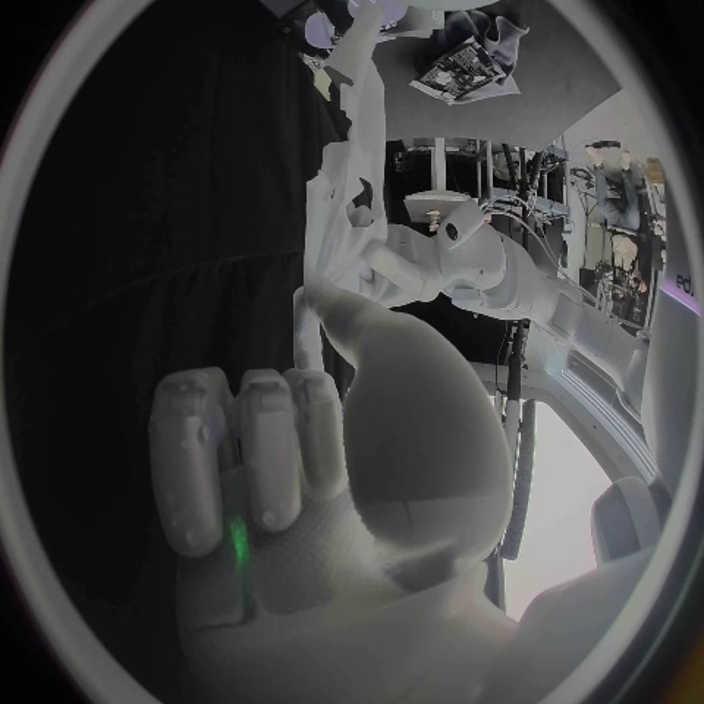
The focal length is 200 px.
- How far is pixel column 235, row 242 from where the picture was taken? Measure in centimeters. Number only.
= 45.1
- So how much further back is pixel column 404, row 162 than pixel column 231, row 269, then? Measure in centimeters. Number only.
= 168.4
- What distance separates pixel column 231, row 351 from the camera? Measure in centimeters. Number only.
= 48.3
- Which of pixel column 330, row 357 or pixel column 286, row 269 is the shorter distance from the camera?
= pixel column 286, row 269
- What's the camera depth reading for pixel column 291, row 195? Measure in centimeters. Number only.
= 62.5
